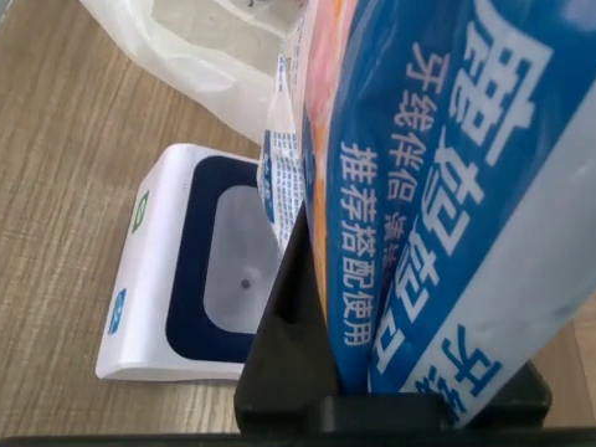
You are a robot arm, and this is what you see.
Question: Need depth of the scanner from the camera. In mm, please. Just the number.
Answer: 148

